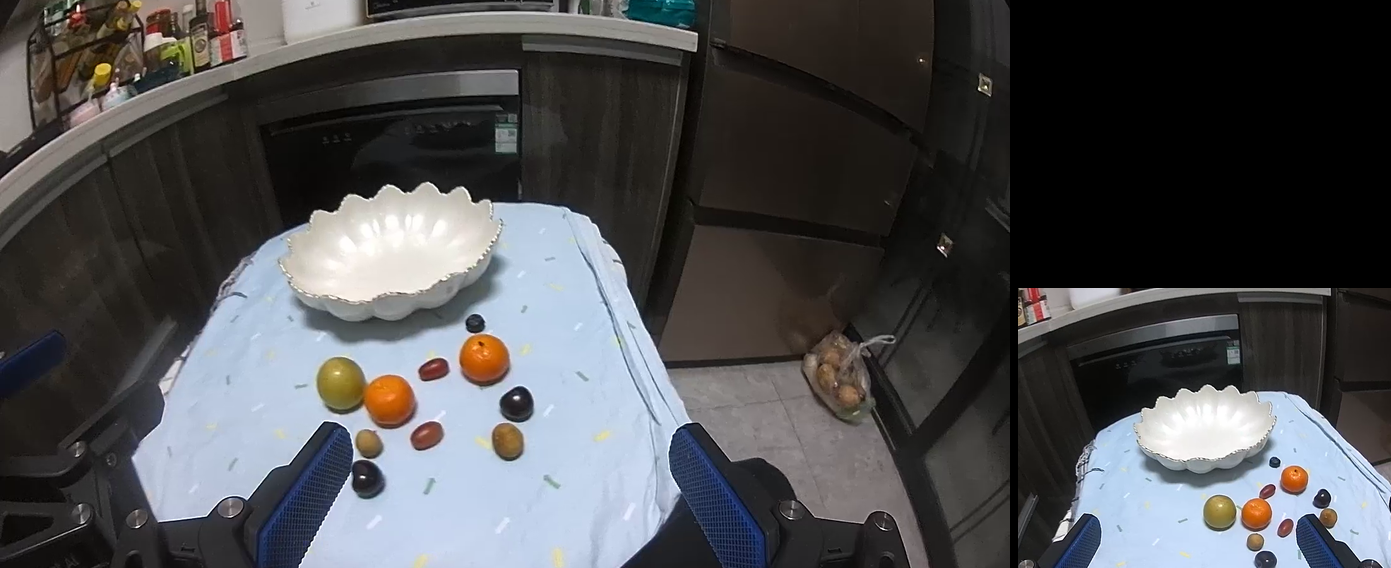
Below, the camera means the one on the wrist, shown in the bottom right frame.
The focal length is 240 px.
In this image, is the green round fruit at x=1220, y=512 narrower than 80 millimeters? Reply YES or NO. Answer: YES
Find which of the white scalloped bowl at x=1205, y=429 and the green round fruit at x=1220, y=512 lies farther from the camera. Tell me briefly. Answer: The white scalloped bowl is more distant.
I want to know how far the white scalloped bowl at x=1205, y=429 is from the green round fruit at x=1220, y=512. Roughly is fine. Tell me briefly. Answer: My estimate is 264 millimeters.
